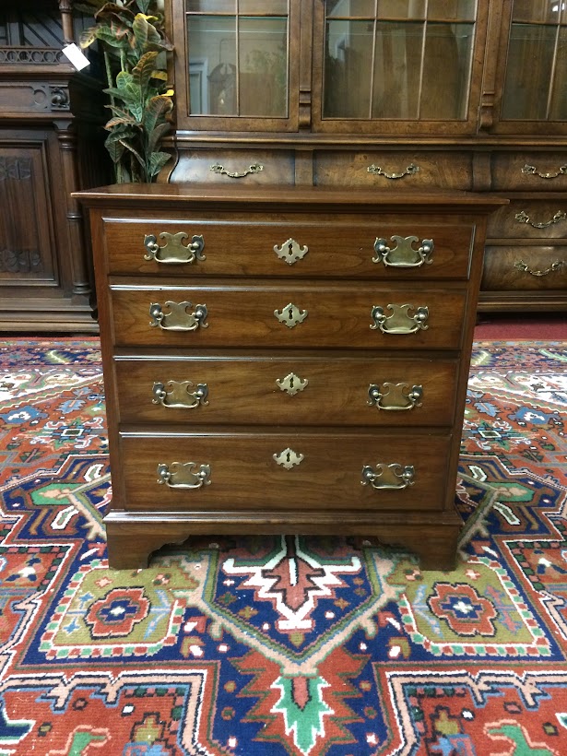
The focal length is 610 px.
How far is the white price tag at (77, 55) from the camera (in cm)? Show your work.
Opposite edges: (66, 44), (85, 68)
Physical span ≈ 14.2 cm
Span in the image = sqrt((85 - 66)^2 + (68 - 44)^2) = 31 px
Distance = focal length * physical span / span in the image = 610 * 14.2 / 31 = 279.4 cm
